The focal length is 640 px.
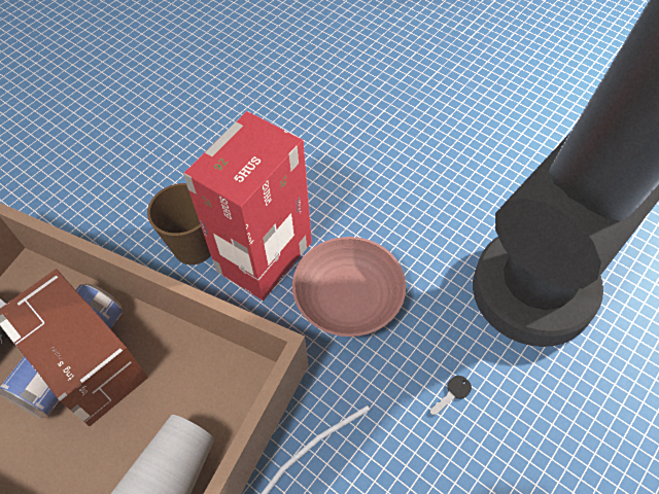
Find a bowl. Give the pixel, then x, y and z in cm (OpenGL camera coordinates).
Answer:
(349,286), at (2.2, -4.4, -71.4)

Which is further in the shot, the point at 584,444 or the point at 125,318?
the point at 125,318

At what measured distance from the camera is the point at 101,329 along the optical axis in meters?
0.60

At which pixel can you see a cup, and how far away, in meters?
(178,218), 0.737 meters

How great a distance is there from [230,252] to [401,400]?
232mm

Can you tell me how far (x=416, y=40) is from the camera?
0.94 m

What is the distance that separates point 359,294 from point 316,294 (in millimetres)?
48

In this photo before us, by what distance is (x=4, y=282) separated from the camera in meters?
0.73

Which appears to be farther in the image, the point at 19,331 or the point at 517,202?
the point at 19,331

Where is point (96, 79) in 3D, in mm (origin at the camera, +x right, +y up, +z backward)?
(-331, 237, -905)

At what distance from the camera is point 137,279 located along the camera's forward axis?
2.154 feet

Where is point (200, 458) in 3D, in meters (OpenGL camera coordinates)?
(-0.117, -0.191, -0.576)

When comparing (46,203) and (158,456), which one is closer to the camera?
(158,456)

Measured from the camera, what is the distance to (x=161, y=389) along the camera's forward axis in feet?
2.15

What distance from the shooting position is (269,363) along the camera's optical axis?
26.31 inches

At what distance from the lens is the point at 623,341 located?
677 mm

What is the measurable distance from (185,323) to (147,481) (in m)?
0.19

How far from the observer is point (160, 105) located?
875 mm

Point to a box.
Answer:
(252, 203)

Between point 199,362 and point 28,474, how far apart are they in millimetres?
190
